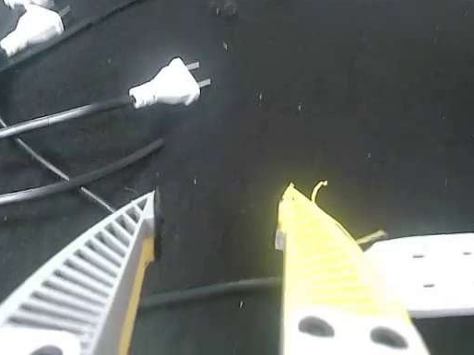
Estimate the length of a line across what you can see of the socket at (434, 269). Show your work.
Physical size ≈ 3.2 cm
Edges: (432, 235), (438, 316)
Apparent size = √((438 − 432)² + (316 − 235)²) = 81 px
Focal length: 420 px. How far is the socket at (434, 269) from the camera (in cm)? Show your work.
Distance from the camera = focal length × physical size / apparent size = 420 × 3.2 / 81 = 16.6 cm
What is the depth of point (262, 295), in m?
0.18
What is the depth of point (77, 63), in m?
0.26
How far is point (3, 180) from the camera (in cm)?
20.9
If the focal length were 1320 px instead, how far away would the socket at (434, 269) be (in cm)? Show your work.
Distance from the camera = focal length × physical size / apparent size = 1320 × 3.2 / 81 = 52.1 cm
